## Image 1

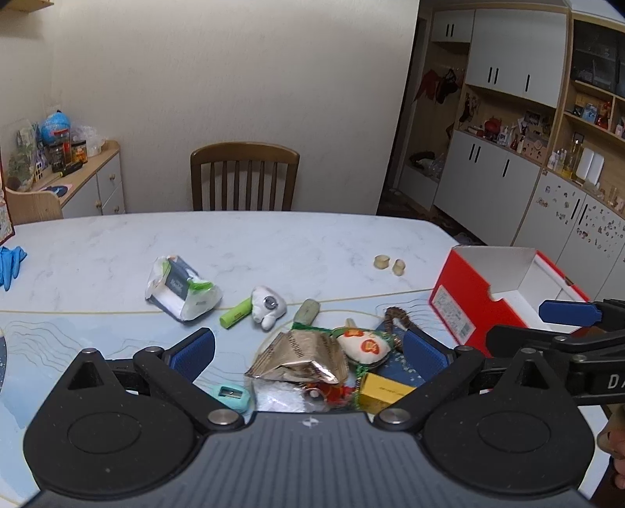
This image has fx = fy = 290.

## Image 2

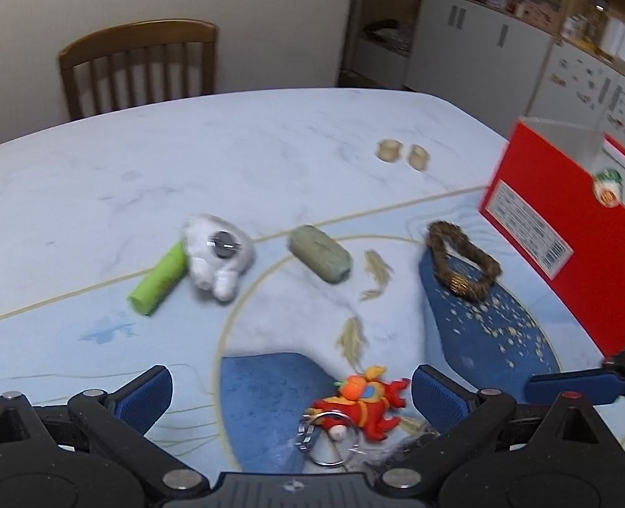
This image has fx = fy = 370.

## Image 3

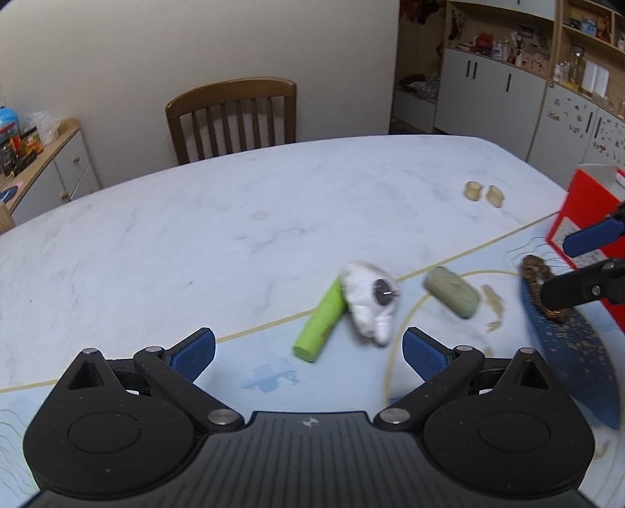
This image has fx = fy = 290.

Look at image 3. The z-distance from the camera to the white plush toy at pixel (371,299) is 19.0 cm.
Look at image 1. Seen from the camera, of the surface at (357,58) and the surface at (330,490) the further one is the surface at (357,58).
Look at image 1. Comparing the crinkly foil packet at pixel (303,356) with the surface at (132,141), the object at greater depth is the surface at (132,141).
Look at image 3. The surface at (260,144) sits 103.0 cm from the camera.
